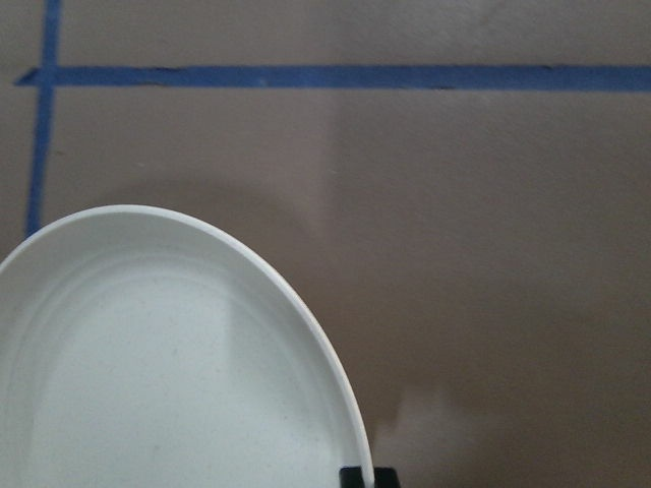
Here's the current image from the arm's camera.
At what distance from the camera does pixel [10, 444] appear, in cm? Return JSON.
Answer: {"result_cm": 22.2}
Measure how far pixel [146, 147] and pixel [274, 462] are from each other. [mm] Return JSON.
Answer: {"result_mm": 149}
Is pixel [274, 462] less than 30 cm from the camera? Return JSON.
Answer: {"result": true}
